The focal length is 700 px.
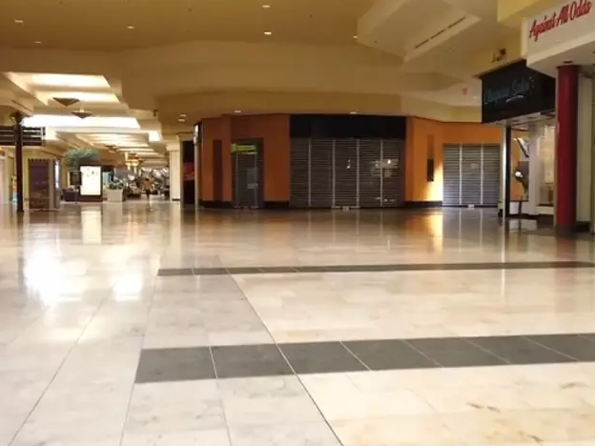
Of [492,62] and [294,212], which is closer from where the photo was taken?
[492,62]

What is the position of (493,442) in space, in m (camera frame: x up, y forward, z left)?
(-0.84, 2.69, -0.75)

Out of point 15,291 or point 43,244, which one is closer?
point 15,291

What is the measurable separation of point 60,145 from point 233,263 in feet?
159

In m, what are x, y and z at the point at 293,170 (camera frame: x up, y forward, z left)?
(2.36, 31.47, 0.19)

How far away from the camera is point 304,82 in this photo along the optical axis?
24900mm

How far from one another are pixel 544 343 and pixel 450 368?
2.99 feet

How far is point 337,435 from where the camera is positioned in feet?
9.16

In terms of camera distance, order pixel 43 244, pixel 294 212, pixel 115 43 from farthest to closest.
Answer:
pixel 294 212
pixel 115 43
pixel 43 244

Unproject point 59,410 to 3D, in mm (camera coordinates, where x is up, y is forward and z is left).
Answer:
(-819, 3096, 1040)

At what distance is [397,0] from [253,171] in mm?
16147

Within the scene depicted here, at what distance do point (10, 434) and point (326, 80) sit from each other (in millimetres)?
23076

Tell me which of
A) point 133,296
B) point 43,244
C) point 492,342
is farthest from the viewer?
point 43,244

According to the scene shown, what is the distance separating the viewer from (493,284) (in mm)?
7049

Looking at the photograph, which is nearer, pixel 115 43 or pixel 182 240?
pixel 182 240

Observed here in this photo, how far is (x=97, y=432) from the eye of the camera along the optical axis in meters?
2.82

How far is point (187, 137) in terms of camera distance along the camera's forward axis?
42.4m

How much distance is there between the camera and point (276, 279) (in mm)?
7504

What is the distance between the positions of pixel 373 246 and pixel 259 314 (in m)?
6.43

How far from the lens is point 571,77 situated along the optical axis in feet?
46.7

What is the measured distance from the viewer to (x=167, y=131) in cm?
4238

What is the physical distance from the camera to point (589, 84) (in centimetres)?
1453

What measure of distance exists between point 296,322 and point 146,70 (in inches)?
831
